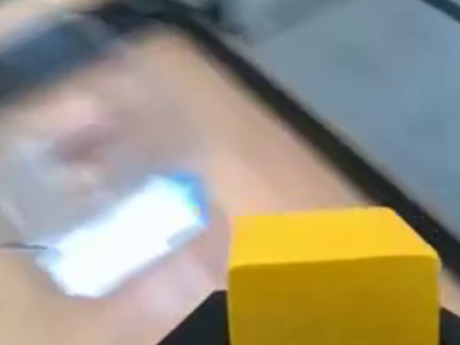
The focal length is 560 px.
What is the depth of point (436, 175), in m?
1.493
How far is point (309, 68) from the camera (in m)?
1.784
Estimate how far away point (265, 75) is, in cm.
53.4
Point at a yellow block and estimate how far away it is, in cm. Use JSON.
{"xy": [331, 269], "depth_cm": 7.8}
